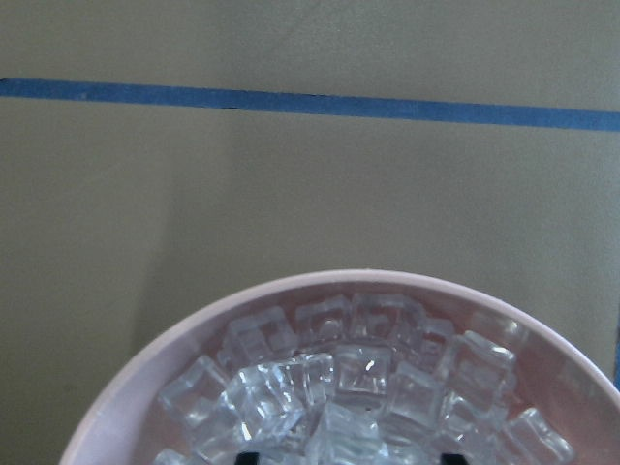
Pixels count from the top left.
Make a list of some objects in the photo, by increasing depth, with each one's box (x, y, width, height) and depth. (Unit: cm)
pink bowl: [61, 269, 559, 196], 16.6 cm
clear plastic ice cube: [222, 366, 82, 75], 17.2 cm
clear plastic ice cube: [437, 331, 78, 80], 17.3 cm
clear plastic ice cube: [305, 403, 83, 62], 17.6 cm
clear plastic ice cube: [440, 391, 68, 46], 17.6 cm
clear plastic ice cube: [498, 408, 77, 57], 17.6 cm
clear plastic ice cube: [188, 393, 64, 72], 17.7 cm
clear plastic ice cube: [379, 361, 66, 84], 17.7 cm
clear plastic ice cube: [417, 318, 37, 55], 17.7 cm
clear plastic ice cube: [334, 345, 57, 65], 18.1 cm
clear plastic ice cube: [217, 306, 81, 67], 18.2 cm
clear plastic ice cube: [350, 294, 74, 54], 18.3 cm
clear plastic ice cube: [158, 356, 72, 73], 18.4 cm
clear plastic ice cube: [295, 295, 56, 53], 18.7 cm
blue tape strip: [0, 78, 620, 54], 23.2 cm

